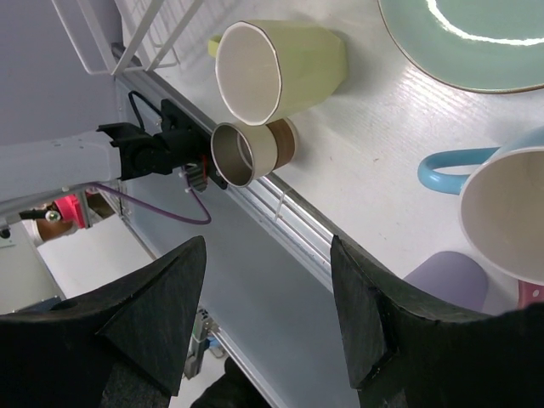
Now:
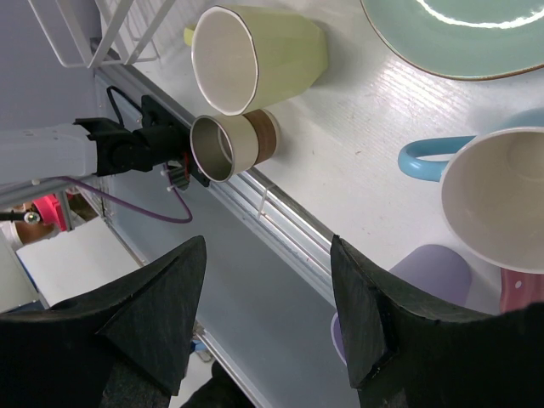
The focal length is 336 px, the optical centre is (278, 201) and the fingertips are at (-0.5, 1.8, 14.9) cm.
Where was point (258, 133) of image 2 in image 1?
[277, 139]
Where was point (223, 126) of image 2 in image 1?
[244, 133]
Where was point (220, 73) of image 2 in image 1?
[243, 84]
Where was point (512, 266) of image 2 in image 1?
[530, 279]
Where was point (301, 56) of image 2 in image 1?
[322, 67]
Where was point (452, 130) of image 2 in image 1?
[471, 140]
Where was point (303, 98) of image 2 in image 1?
[322, 106]
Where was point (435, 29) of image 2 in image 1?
[455, 44]
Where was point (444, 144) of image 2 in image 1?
[463, 156]
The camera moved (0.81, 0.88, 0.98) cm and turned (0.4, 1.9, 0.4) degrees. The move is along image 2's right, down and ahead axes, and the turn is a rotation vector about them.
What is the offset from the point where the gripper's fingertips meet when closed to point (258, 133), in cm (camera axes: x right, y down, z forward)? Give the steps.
Same point in image 1: (277, 139)
Lens distortion: small
Without the rotation = (277, 139) rotated by (-0.4, -1.9, -0.4) degrees = (265, 141)
Disparity in y = 141 - 133 = 8 px, too small to triangulate
Depth by eye ≈ 38.4 cm
Right of the camera ≈ -2.2 cm
Down from the camera ≈ -7.9 cm
From the fingertips = (right, down, depth) - fingertips = (-2.2, -7.9, 38.4) - (-0.5, 1.8, 14.9) = (-1.7, -9.7, 23.5) cm
If I closed now, would that point be between the fingertips? no
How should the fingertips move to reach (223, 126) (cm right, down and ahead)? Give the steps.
Same point in image 1: (244, 133)
Lens distortion: small
Without the rotation = (244, 133) rotated by (-0.4, -1.9, -0.4) degrees = (232, 135)
Disparity in x = 232 - 223 = 9 px, too small to triangulate
Depth by eye ≈ 35.2 cm
Right of the camera ≈ -5.7 cm
Down from the camera ≈ -8.0 cm
From the fingertips = (right, down, depth) - fingertips = (-5.7, -8.0, 35.2) - (-0.5, 1.8, 14.9) = (-5.2, -9.8, 20.3) cm
If I closed now, would that point be between the fingertips? no
